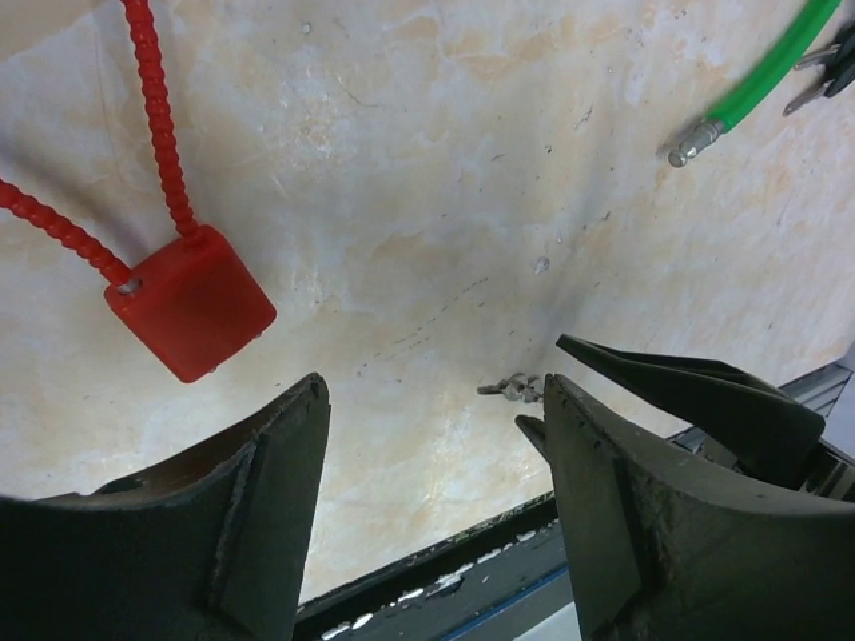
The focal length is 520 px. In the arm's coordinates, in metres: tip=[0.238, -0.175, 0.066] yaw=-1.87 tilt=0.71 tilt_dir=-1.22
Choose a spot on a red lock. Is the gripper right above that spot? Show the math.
Red lock: pixel (197, 306)
Where the gripper would land: (351, 316)
Error right in the image ≈ -0.053 m
Error up in the image ≈ 0.026 m
Image right, in the arm's axes = (cos(yaw), sin(yaw)) = (cos(-1.87), sin(-1.87)) = (-0.295, -0.956)
Image up, in the arm's axes = (-sin(yaw), cos(yaw)) = (0.956, -0.295)
Move = error right × image right + error up × image up = -0.053 × (-0.295, -0.956) + 0.026 × (0.956, -0.295) = (0.040, 0.043) m
Goal = tip + move = (0.238, -0.175) + (0.040, 0.043) = (0.278, -0.132) m
Distance to move = √(0.040² + 0.043²) = 0.059 m
Lined up (within 0.02 m)? 0.059 ≥ 0.02, so no
